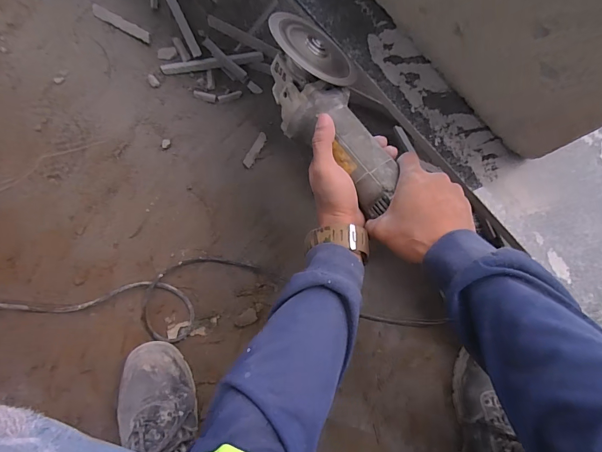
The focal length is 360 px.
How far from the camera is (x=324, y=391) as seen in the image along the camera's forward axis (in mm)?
310

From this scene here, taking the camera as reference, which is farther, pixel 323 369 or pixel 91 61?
pixel 91 61

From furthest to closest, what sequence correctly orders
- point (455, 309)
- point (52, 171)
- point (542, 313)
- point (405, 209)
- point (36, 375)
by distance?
point (52, 171)
point (36, 375)
point (405, 209)
point (455, 309)
point (542, 313)

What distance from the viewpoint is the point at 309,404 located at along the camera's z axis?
0.963 ft

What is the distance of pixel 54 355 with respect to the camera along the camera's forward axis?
0.568 metres

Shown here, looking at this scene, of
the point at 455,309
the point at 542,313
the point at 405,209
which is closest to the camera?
the point at 542,313

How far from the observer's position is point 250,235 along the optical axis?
637mm

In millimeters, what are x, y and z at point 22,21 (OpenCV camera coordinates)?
(-492, -360, 664)

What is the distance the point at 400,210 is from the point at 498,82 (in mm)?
170

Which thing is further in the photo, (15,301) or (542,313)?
(15,301)

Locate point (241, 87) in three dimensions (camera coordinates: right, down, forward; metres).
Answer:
(-0.109, -0.253, 0.682)

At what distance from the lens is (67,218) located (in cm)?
60.2

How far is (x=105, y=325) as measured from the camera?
1.925ft

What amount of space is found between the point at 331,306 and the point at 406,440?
0.405 meters

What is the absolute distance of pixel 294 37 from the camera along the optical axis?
37.7cm

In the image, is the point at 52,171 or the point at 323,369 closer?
the point at 323,369

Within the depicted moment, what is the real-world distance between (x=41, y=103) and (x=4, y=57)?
0.106 metres

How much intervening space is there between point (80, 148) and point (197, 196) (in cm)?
21.5

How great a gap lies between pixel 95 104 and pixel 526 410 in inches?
28.96

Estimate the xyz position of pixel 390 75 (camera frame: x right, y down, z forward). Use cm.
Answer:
(10.3, -17.2, 42.3)

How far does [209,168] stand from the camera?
2.101 ft

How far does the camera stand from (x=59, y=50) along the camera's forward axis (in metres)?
0.659

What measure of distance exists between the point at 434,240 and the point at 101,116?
604 millimetres
